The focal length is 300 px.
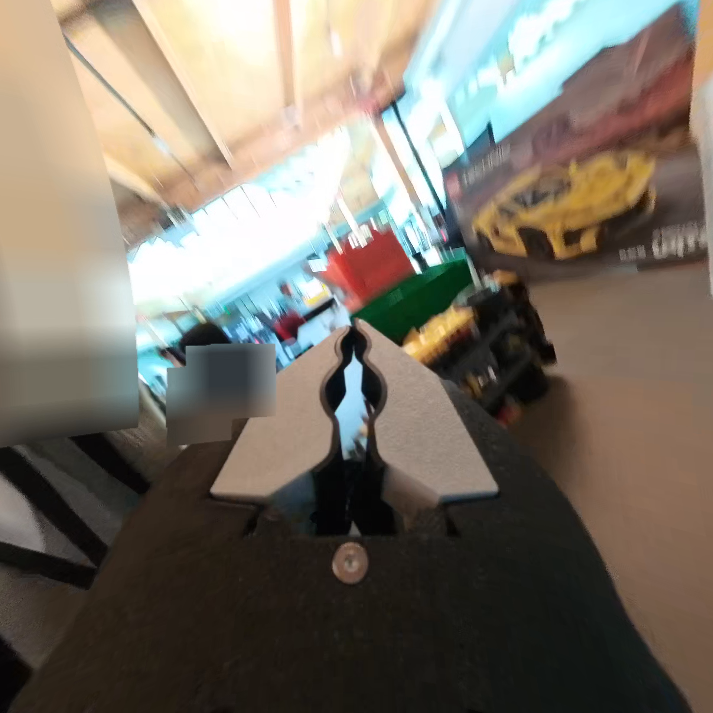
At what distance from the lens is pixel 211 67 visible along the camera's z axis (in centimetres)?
320.5

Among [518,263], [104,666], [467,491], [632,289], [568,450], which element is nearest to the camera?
[104,666]

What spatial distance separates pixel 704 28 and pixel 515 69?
556.9cm

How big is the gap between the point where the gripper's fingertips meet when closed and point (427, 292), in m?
0.563

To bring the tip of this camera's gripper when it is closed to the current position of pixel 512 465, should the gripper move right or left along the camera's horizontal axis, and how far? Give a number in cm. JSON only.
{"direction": "right", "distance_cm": 3.7}

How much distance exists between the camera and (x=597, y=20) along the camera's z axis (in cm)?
306.5

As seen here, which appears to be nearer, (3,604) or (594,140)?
(3,604)

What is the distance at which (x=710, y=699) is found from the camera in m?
0.116

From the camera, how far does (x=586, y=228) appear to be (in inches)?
17.57

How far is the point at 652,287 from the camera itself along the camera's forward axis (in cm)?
36.3

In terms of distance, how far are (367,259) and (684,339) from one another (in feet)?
3.446

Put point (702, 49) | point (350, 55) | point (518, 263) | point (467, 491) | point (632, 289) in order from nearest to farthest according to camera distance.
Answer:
point (467, 491)
point (702, 49)
point (632, 289)
point (518, 263)
point (350, 55)

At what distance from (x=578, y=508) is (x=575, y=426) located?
0.259 ft

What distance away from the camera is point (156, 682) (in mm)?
38

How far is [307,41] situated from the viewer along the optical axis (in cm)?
358.9

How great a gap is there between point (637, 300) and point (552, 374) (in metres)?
0.152

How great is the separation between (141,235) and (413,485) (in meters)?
5.798

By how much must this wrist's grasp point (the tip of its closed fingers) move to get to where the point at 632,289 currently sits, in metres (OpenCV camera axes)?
(0.354, -0.071, 0.230)

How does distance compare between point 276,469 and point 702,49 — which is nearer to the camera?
point 276,469

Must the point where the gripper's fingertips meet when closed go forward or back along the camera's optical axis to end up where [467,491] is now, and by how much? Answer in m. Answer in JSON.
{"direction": "back", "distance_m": 0.088}

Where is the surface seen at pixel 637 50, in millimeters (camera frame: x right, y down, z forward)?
(297, -324, 317)

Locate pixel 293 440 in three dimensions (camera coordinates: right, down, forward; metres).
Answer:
(-0.016, 0.021, 0.076)

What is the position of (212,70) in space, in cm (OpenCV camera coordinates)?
(-155.7, -309.1, 322.8)

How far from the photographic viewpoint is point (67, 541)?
0.833 ft

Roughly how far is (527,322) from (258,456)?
0.306 m

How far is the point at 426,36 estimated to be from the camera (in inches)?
148.49

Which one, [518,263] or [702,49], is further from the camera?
[518,263]
